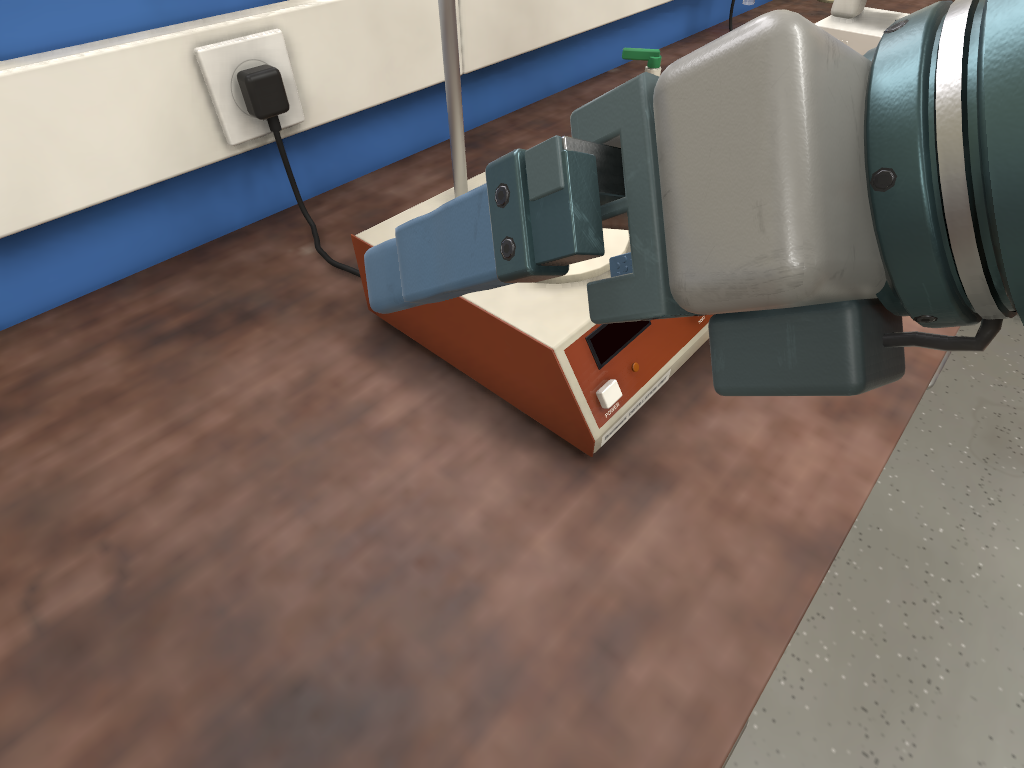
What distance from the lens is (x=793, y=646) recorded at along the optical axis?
1.176 metres

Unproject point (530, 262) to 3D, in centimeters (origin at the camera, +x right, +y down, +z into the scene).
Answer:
(0.4, -2.5, 11.6)

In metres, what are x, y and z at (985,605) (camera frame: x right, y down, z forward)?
(1.031, 0.482, 1.233)

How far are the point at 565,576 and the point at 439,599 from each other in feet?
0.250

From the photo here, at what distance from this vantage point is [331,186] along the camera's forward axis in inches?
27.27

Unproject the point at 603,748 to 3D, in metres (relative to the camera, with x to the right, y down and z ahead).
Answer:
(0.045, 0.180, 0.280)

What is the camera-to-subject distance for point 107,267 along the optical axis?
1.806ft

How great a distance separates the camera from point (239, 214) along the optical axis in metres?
0.623

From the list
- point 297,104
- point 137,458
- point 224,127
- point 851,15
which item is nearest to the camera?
point 137,458

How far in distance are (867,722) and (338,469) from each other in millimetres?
1200

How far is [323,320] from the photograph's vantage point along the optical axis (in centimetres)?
51.6

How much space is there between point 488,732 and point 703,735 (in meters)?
0.108

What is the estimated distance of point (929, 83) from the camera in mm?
97

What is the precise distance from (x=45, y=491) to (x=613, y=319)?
44.3cm

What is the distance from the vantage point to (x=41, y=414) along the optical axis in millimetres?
438

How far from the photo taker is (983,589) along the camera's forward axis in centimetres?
125.8

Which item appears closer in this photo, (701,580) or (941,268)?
(941,268)

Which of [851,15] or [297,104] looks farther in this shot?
[851,15]

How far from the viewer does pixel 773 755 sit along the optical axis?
1.042m

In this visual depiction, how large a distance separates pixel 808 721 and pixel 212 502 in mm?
1181

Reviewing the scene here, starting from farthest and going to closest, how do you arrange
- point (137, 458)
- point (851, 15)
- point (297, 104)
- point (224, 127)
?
point (851, 15) → point (297, 104) → point (224, 127) → point (137, 458)

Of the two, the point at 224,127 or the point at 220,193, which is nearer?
the point at 224,127

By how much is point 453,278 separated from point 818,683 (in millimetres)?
1324
